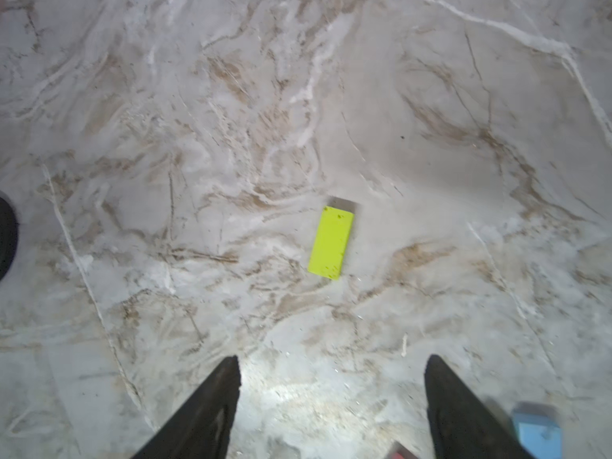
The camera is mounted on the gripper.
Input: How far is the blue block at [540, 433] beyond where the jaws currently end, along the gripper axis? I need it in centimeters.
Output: About 5.4 centimeters.
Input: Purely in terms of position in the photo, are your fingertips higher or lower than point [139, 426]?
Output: Higher.
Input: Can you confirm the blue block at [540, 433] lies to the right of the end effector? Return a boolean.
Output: True
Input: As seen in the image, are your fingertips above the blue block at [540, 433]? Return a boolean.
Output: True.
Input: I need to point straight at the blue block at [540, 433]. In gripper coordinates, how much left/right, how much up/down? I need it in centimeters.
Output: Right by 15.9 centimeters, down by 14.2 centimeters.
